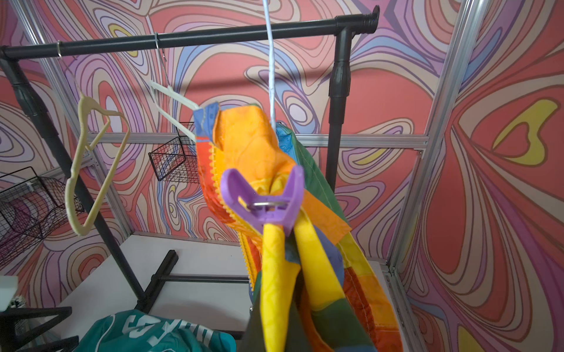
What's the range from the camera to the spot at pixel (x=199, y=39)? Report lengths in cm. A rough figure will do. Approximately 31 cm.
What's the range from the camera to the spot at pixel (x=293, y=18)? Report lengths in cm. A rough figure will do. Approximately 52 cm.
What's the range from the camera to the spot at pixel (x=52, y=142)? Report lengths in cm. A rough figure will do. Approximately 39 cm.
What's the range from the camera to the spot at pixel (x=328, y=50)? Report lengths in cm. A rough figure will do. Approximately 54 cm.
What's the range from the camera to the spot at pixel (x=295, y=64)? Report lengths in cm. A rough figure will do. Approximately 57 cm.
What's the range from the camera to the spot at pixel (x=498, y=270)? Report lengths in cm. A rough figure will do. Approximately 35 cm.
